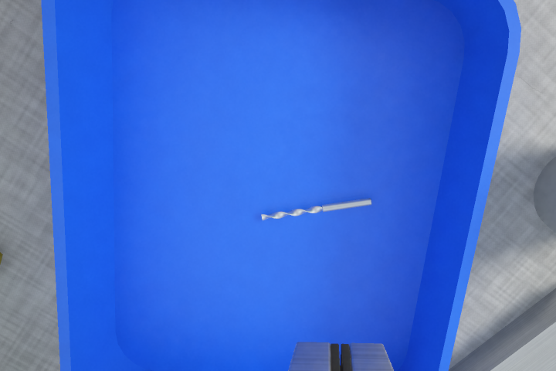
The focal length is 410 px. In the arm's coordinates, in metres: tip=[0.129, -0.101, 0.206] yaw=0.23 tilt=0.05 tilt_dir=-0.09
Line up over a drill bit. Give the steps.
Drill bit: at (320, 209)
Spot straight below the gripper: (320, 213)
Gap right in the image ≈ -0.001 m
Gap up in the image ≈ 0.003 m
Image right, in the arm's axes = (cos(yaw), sin(yaw)) = (cos(0.23), sin(0.23)) = (0.974, 0.228)
Image up, in the arm's axes = (-sin(yaw), cos(yaw)) = (-0.228, 0.974)
Move = gap right × image right + gap up × image up = -0.001 × (0.974, 0.228) + 0.003 × (-0.228, 0.974) = (-0.002, 0.003) m
New position = tip + move = (0.129, -0.101) + (-0.002, 0.003) = (0.127, -0.098) m
Length of the move = √((-0.002)² + 0.003²) = 0.004 m
Lined up to begin with (within 0.02 m)? 0.004 < 0.02, so yes
